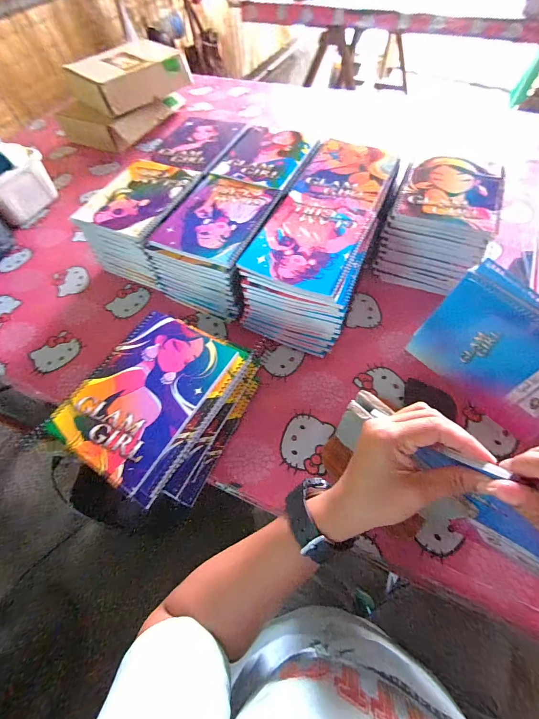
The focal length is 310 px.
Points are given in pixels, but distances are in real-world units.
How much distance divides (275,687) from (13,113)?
1635 mm

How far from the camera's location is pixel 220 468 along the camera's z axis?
0.425m

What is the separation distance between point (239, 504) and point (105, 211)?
1.752ft

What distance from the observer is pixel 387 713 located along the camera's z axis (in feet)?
0.667

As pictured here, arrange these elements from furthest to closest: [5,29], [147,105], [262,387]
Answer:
[5,29], [147,105], [262,387]

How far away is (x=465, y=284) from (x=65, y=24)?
1.690 m

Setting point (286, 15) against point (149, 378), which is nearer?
point (149, 378)

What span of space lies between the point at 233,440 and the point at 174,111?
1.027 m

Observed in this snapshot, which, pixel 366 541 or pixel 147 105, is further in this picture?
pixel 147 105

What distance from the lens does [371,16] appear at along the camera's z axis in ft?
4.853

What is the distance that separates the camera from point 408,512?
21.8cm

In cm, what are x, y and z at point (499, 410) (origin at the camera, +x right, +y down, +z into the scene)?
(31.8, 7.1, 42.6)

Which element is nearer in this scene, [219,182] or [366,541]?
[366,541]

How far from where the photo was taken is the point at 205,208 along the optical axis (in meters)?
0.532

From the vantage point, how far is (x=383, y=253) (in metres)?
0.550

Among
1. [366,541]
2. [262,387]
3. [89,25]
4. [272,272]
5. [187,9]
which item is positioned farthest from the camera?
[187,9]

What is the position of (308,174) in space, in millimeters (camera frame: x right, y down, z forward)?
(71, -335, 557)

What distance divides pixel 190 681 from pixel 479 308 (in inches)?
19.30

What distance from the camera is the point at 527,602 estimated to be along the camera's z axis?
13.20 inches

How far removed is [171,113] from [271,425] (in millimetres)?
1011

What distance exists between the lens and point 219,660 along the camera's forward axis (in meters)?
0.240

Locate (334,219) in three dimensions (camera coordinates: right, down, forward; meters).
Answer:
(0.104, -0.225, 0.495)

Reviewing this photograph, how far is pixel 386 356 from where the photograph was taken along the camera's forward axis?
503 millimetres
